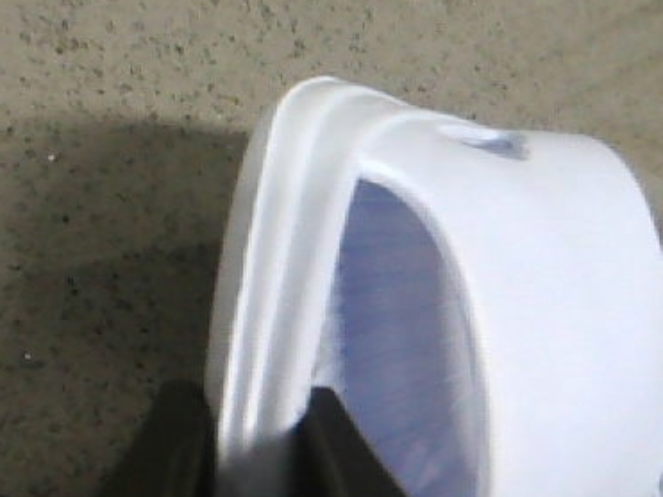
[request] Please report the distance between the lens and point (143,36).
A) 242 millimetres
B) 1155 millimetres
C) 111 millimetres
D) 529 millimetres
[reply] A
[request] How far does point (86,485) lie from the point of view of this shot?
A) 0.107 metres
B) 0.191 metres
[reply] B
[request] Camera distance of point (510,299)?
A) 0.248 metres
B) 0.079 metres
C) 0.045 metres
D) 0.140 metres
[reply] D
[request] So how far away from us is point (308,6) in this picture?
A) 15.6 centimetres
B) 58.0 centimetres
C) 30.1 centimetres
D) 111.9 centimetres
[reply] C
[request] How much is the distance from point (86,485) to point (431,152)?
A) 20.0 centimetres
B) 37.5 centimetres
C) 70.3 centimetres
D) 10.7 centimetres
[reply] D
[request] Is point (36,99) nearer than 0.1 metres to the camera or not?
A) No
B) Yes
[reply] A
